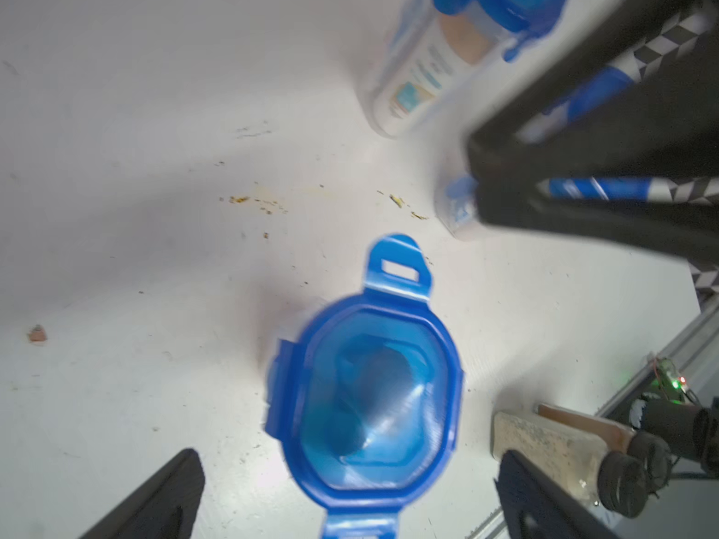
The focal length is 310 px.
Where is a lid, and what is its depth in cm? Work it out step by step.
Location: (387, 451)
Endpoints: (265, 429), (459, 362)
Size in pixels = √((459 − 265)² + (429 − 362)²) = 205 px
Actual size ≈ 8.9 cm
Depth = focal length × actual size / size in pixels = 310 × 8.9 / 205 = 13.5 cm
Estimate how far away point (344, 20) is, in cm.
30.1
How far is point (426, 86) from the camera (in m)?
0.234
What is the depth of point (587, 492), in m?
0.251
